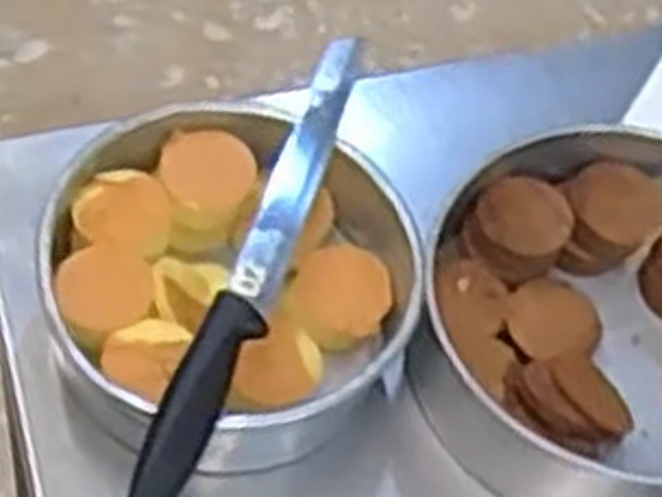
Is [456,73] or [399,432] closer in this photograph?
[399,432]

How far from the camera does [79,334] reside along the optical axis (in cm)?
72.6

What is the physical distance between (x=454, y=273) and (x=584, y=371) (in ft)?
0.275

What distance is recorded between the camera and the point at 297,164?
796mm

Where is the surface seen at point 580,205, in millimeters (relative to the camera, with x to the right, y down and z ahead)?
(131, -22, 815)

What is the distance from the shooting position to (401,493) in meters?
0.775

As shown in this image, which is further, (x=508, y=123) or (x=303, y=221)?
(x=508, y=123)

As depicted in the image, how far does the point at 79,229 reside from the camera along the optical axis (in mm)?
766

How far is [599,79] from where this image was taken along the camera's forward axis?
92.5cm

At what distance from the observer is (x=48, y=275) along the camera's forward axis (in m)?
0.728

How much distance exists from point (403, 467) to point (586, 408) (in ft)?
0.319

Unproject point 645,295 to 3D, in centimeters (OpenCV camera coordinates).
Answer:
(16.9, 2.6, 83.7)

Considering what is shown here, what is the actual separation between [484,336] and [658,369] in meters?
0.102

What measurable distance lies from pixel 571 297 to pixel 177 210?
21.7 cm

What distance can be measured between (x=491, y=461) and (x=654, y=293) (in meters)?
0.131

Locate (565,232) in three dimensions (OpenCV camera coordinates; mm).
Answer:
(122, -8, 809)

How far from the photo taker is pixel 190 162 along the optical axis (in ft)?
2.616

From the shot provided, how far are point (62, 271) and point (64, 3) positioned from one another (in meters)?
1.155

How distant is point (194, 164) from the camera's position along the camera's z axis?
0.798 metres

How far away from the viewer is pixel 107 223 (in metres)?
0.771
